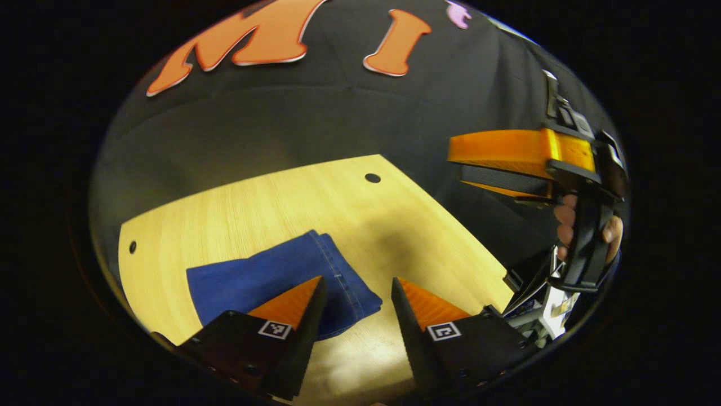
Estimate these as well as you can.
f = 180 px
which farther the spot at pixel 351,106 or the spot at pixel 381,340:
the spot at pixel 351,106
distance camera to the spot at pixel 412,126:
491 mm
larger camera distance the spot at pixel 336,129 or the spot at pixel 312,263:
the spot at pixel 336,129
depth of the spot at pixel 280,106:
345 mm
